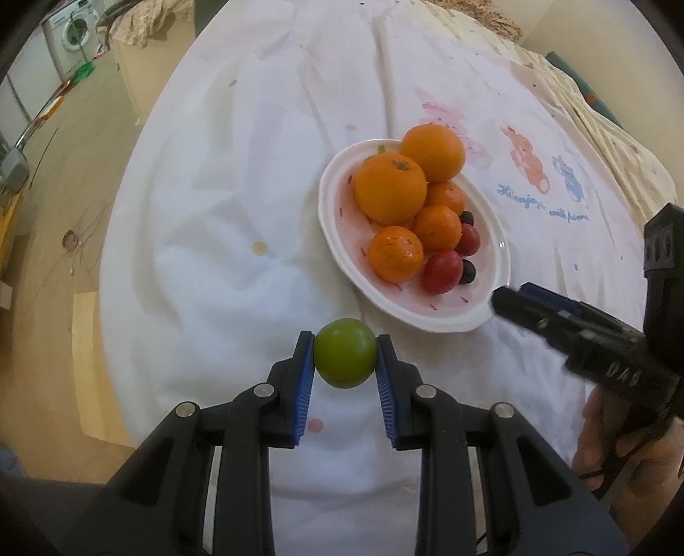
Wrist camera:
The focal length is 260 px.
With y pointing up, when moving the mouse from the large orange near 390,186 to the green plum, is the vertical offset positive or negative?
negative
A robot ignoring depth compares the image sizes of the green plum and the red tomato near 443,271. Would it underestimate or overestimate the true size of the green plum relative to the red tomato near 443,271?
overestimate
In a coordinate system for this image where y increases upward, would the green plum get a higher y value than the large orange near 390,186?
no
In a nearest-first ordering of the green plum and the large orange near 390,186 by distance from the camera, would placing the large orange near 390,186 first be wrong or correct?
wrong
